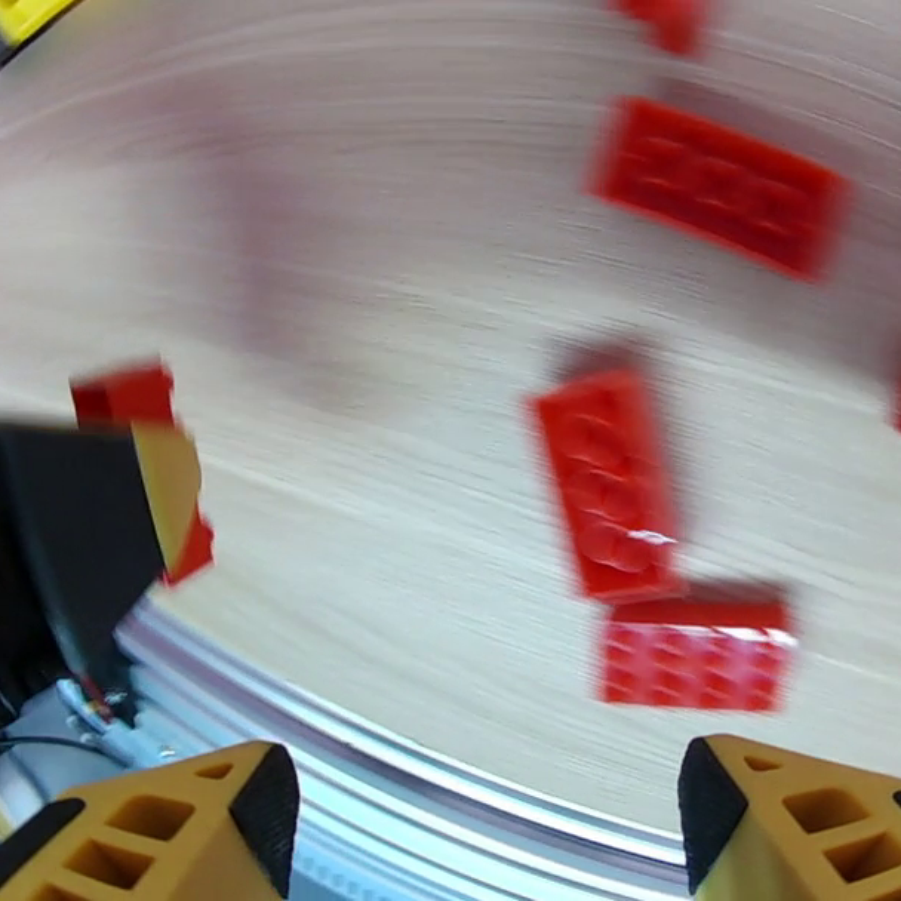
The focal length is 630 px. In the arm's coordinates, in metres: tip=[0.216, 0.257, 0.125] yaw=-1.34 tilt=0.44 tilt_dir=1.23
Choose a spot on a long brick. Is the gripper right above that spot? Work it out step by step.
Long brick: pixel (608, 480)
Where the gripper would land: (611, 561)
Offset right in the picture ≈ -0.003 m
Offset up in the picture ≈ 0.024 m
Picture right, in the arm's axes = (cos(yaw), sin(yaw)) = (cos(-1.34), sin(-1.34)) = (0.229, -0.973)
Picture up, in the arm's axes = (-sin(yaw), cos(yaw)) = (0.973, 0.229)
Move = offset right × picture right + offset up × picture up = -0.003 × (0.229, -0.973) + 0.024 × (0.973, 0.229) = (0.023, 0.008) m
Goal = tip + move = (0.216, 0.257) + (0.023, 0.008) = (0.239, 0.265) m
Length of the move = √(0.023² + 0.008²) = 0.024 m
Lined up (within 0.02 m)? 0.024 ≥ 0.02, so no
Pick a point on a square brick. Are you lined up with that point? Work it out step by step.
Square brick: pixel (692, 649)
Where the gripper would land: (611, 561)
Offset right in the picture ≈ 0.026 m
Offset up in the picture ≈ -0.028 m
Picture right, in the arm's axes = (cos(yaw), sin(yaw)) = (cos(-1.34), sin(-1.34)) = (0.229, -0.973)
Picture up, in the arm's axes = (-sin(yaw), cos(yaw)) = (0.973, 0.229)
Move = offset right × picture right + offset up × picture up = 0.026 × (0.229, -0.973) + (-0.028) × (0.973, 0.229) = (-0.021, -0.032) m
Goal = tip + move = (0.216, 0.257) + (-0.021, -0.032) = (0.195, 0.225) m
Length of the move = √((-0.021)² + (-0.032)²) = 0.038 m
Lined up (within 0.02 m)? 0.038 ≥ 0.02, so no
